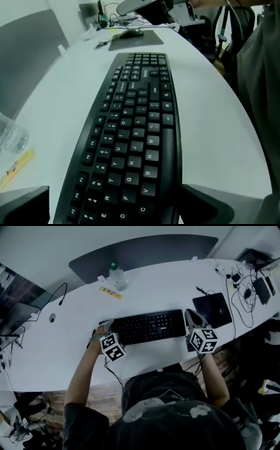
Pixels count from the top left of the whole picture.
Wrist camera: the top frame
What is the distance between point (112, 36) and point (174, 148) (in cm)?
61.8

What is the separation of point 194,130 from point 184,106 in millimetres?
49

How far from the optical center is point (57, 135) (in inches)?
6.62

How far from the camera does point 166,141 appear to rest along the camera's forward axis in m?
0.119

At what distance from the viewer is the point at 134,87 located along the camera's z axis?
16.3cm

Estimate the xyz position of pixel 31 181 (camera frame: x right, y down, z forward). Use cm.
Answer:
(-19.0, 11.9, 10.6)

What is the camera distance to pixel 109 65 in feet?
1.022

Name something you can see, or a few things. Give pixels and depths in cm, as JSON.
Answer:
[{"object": "white desk", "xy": [217, 113], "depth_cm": 18.5}, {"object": "keyboard", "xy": [126, 148], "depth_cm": 11.2}]

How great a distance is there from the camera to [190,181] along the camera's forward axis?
0.120 metres

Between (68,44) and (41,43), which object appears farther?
(68,44)

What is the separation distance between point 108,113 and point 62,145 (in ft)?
0.365

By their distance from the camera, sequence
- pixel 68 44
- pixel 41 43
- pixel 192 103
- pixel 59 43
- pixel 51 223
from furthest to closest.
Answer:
pixel 68 44 > pixel 59 43 > pixel 41 43 > pixel 192 103 > pixel 51 223

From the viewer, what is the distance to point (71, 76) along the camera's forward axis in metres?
0.302

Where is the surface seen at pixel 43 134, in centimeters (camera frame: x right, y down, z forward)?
(-20.3, 4.0, 17.1)

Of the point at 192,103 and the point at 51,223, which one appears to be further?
the point at 192,103

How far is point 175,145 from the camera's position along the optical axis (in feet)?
0.387

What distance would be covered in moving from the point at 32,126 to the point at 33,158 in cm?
9.2

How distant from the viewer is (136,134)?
121mm
